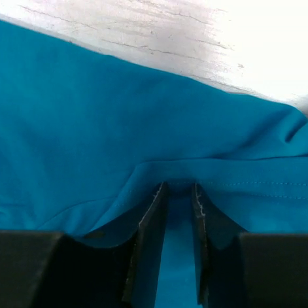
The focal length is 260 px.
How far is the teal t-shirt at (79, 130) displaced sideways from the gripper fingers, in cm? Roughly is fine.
Left by 5 cm
